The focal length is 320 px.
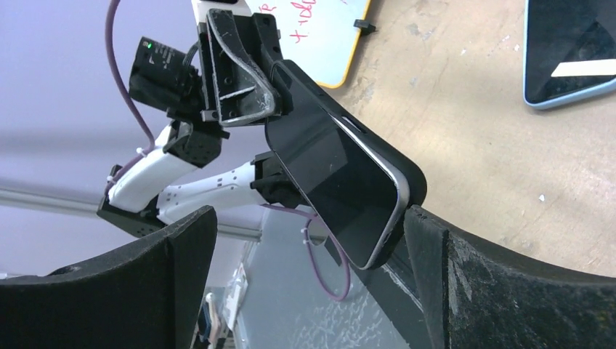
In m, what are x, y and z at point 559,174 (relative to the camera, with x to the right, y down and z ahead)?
(0.213, -0.004, 0.271)

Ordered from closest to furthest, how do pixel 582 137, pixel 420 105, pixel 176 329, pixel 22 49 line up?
1. pixel 176 329
2. pixel 582 137
3. pixel 420 105
4. pixel 22 49

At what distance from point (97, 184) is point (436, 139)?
0.718 metres

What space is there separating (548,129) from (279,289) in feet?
1.918

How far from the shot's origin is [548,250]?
0.873ft

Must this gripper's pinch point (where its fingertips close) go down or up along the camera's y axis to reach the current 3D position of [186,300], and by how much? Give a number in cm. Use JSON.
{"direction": "down", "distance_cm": 2.8}

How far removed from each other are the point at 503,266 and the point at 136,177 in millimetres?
497

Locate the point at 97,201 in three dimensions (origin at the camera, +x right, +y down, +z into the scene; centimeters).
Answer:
(-50.1, 4.9, 72.2)

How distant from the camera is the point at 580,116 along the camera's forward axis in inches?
10.46

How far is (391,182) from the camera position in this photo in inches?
5.79

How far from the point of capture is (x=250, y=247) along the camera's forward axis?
3.072 ft

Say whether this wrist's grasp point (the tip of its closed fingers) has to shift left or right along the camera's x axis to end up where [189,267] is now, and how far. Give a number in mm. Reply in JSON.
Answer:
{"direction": "left", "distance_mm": 44}

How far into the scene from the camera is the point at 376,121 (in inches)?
20.65

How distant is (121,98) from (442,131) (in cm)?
63.2

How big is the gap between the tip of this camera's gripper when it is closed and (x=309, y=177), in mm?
64

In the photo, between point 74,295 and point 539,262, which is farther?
point 539,262

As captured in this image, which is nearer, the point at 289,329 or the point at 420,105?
the point at 420,105

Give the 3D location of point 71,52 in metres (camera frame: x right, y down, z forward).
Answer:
(-0.468, -0.245, 0.601)

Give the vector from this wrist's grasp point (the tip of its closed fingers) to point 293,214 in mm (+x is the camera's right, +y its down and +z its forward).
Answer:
(-46, 65, 573)

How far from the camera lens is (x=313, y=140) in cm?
19.9

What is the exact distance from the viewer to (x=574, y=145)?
0.871 ft

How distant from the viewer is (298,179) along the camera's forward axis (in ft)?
0.742

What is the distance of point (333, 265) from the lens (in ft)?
1.752

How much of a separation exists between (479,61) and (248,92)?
0.281 m

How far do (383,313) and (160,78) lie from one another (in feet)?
1.264

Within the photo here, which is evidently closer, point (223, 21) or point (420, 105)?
point (223, 21)

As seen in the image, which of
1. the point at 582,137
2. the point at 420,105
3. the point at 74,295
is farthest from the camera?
the point at 420,105
